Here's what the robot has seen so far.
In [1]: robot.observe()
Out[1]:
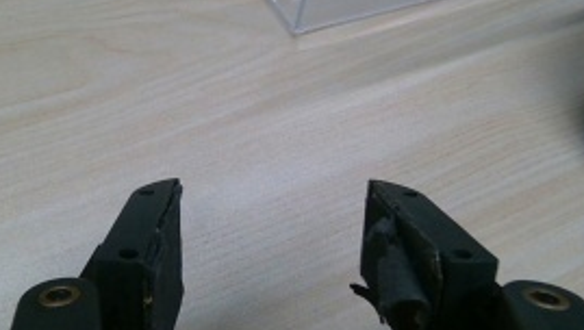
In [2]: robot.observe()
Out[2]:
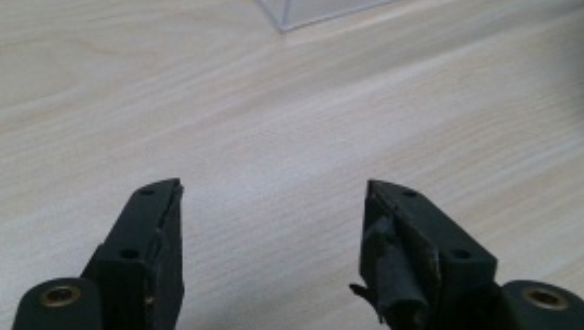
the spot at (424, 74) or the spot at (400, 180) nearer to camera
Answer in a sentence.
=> Comparing how far the spot at (424, 74) and the spot at (400, 180) are from the camera, the nearer is the spot at (400, 180).
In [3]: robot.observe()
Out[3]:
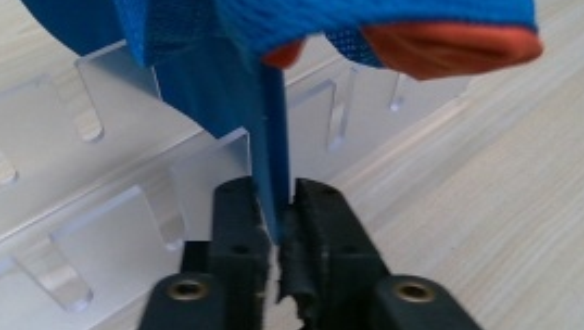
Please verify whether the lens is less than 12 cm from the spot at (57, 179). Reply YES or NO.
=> NO
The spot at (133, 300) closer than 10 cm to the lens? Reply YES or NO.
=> NO
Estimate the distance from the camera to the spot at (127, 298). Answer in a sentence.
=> The range from the camera to the spot at (127, 298) is 17.2 cm.
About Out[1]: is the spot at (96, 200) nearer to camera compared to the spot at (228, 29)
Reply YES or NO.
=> YES
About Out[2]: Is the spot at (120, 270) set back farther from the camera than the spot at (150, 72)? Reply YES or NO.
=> NO
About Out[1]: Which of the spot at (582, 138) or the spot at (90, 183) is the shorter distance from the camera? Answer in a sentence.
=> Of the spot at (582, 138) and the spot at (90, 183), the one in front from the camera's view is the spot at (90, 183).
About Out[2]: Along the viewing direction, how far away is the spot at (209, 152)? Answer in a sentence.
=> The distance from the camera to the spot at (209, 152) is 16.1 cm.
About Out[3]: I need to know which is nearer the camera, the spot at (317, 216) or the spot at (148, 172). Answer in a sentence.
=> In the comparison between the spot at (317, 216) and the spot at (148, 172), the closer to the camera is the spot at (317, 216).
